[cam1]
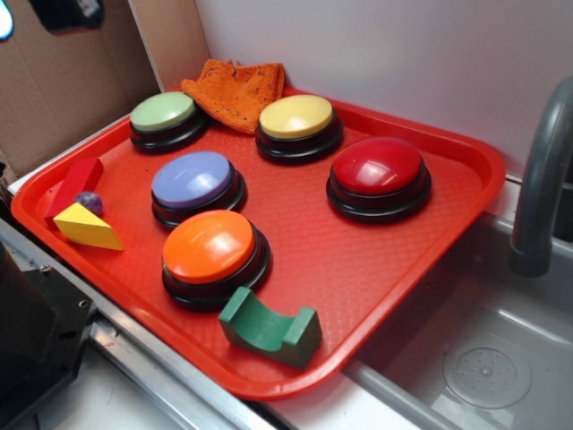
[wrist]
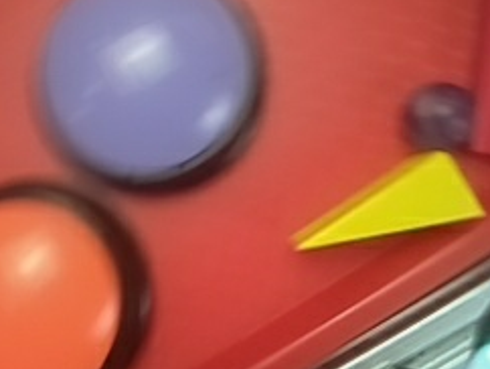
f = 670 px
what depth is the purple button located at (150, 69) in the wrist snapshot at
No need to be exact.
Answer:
23 cm
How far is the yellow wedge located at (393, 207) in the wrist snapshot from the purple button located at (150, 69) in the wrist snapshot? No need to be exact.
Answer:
10 cm
